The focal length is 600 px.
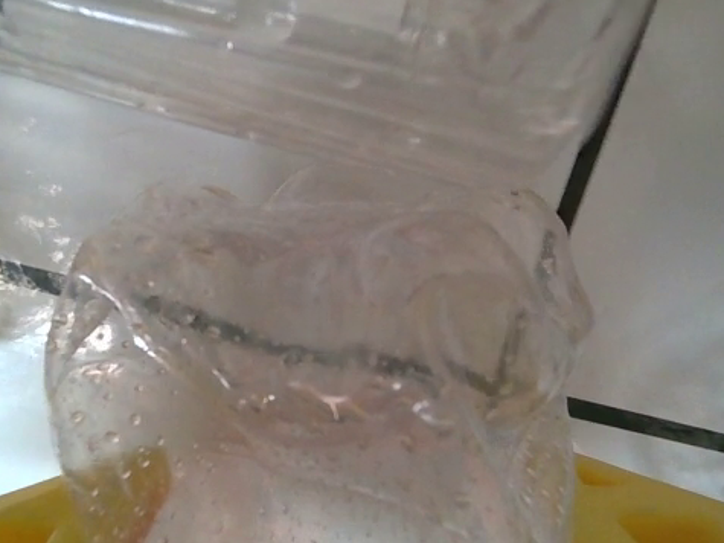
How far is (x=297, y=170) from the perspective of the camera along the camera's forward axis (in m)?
0.100

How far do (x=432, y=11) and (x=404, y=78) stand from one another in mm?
11

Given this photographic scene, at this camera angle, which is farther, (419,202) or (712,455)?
(712,455)

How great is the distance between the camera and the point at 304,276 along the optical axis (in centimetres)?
7.5

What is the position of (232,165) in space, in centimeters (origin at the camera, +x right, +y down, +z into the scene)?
(-2.2, -1.8, 10.0)

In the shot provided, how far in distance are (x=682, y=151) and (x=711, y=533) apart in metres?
0.065

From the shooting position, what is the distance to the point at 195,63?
0.095 meters

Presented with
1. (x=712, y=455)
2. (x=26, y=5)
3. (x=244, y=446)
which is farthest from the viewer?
(x=712, y=455)

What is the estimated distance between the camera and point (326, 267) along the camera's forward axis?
0.077 m

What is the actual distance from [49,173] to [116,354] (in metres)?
0.047

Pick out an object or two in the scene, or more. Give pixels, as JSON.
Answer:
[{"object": "crumpled clear plastic bottle", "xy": [311, 392]}]

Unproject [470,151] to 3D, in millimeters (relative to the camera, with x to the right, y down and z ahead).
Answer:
(18, -20, 103)

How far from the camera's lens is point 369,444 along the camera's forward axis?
64 mm

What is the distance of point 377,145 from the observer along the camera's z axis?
0.100 meters

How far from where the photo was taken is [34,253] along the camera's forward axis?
10.0 centimetres

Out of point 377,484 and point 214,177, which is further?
point 214,177

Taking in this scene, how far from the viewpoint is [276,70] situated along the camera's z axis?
9.7 cm
